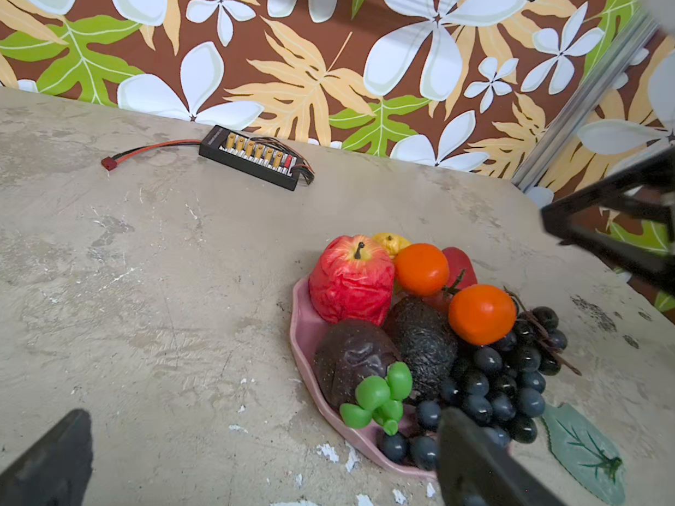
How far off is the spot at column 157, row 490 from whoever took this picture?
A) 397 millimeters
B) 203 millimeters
B

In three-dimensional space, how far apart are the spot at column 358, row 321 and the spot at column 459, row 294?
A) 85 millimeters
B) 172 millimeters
A

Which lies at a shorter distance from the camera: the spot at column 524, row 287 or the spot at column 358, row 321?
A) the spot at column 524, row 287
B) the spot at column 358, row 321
B

